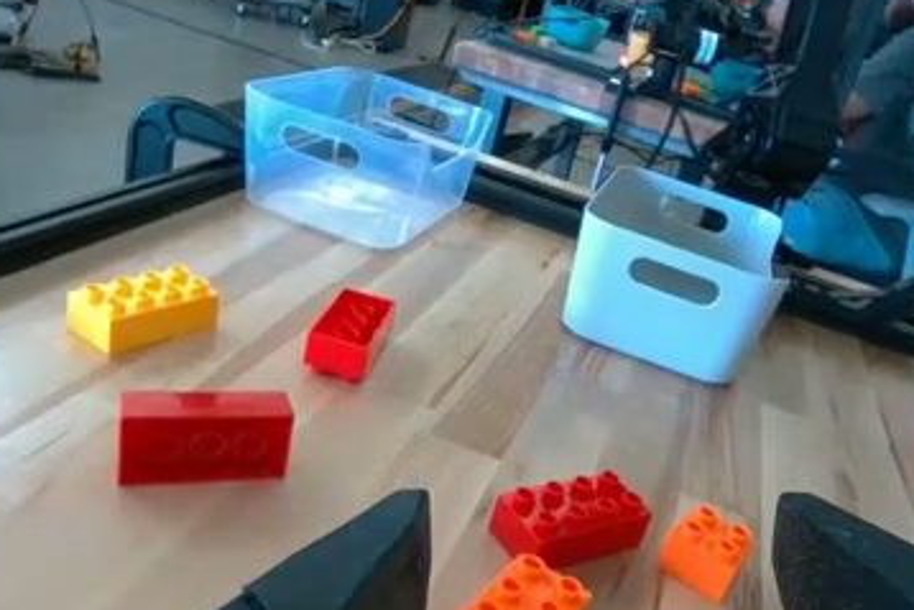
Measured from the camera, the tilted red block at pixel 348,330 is 43 cm away.
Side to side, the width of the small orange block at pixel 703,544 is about 3 cm.
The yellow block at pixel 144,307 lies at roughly 40 cm from the camera.
